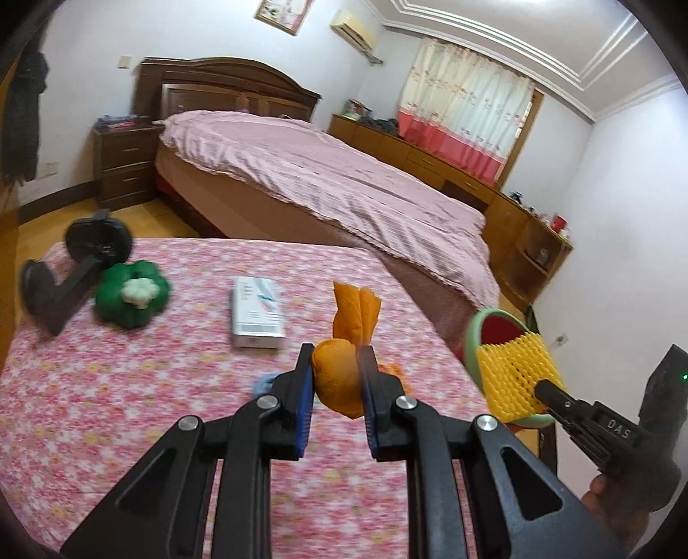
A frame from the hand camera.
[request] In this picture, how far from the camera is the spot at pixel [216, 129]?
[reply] ~125.7cm
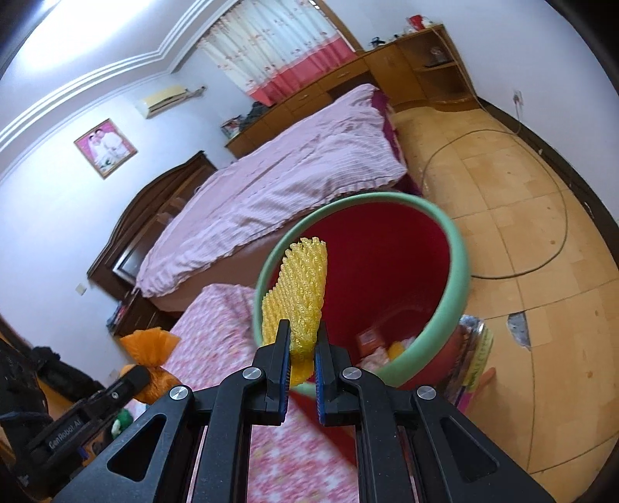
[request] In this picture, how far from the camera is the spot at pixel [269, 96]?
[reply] ~255.6cm
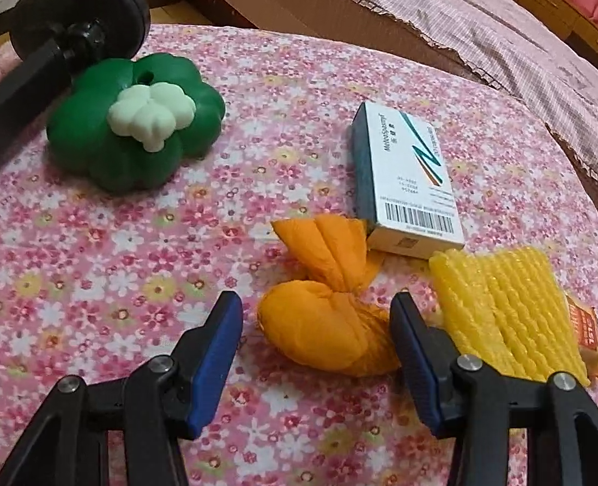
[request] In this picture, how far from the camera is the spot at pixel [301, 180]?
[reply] ~16.4cm
